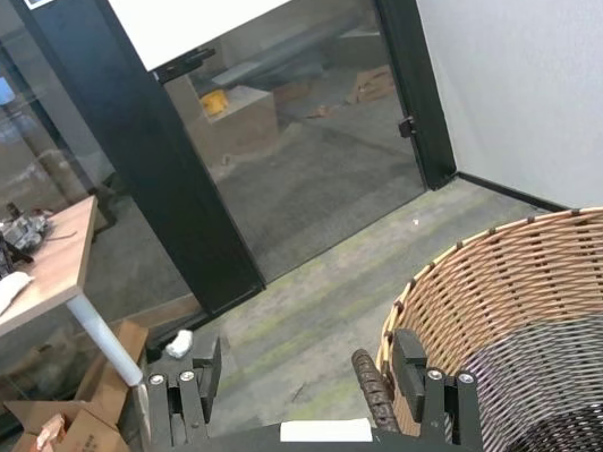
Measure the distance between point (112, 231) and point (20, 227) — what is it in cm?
38.6

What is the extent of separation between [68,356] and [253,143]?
1.198 metres

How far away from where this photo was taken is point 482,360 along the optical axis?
0.432 meters

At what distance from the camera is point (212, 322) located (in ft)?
6.216

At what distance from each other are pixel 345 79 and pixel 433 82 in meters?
0.395

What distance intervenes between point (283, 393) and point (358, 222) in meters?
0.879

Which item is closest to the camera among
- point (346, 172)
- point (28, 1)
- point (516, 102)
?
point (28, 1)

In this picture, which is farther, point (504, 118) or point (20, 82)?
point (504, 118)

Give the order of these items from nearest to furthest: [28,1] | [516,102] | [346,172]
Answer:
[28,1] → [516,102] → [346,172]

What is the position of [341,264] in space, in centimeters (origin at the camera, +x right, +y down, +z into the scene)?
(16.8, 16.3, 190.8)

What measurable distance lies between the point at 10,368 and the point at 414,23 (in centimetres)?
213.9

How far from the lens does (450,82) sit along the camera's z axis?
1817 millimetres

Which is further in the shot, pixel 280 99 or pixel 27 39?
pixel 280 99

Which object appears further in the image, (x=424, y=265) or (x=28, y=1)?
(x=424, y=265)

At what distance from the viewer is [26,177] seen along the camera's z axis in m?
1.461

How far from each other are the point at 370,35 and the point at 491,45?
46.4cm

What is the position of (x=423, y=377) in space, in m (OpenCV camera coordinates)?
(0.040, 0.050, 0.148)

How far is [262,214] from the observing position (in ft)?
6.099

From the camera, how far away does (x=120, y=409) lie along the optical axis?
143.0cm

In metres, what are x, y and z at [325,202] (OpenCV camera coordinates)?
(0.104, -0.105, 1.957)

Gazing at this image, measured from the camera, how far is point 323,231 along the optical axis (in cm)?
199.5

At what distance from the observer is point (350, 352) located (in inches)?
58.55

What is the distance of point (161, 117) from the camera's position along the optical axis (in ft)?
5.031
